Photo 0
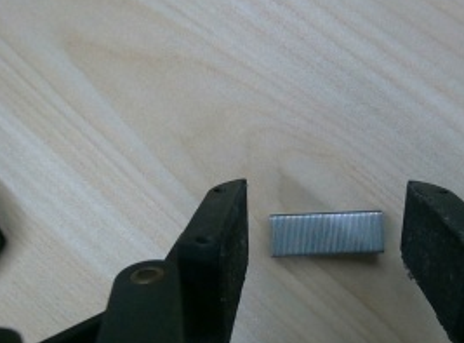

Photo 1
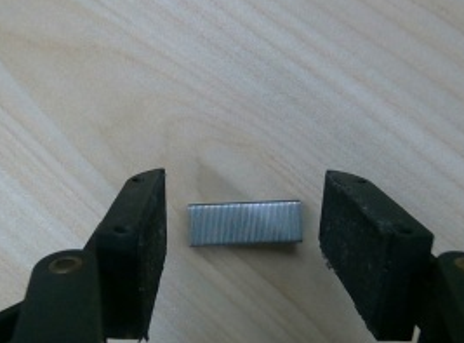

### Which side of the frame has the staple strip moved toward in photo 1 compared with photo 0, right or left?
Left.

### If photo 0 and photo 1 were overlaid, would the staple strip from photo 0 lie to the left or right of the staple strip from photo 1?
Right.

